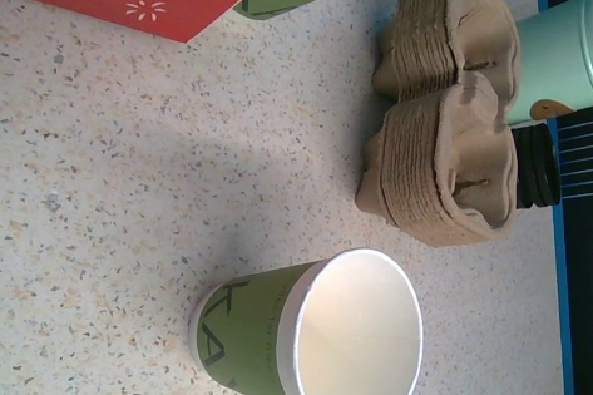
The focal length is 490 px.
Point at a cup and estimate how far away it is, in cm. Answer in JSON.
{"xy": [317, 339], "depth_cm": 28.8}
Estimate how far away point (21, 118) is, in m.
0.224
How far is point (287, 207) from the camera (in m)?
0.339
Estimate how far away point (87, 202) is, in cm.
24.2
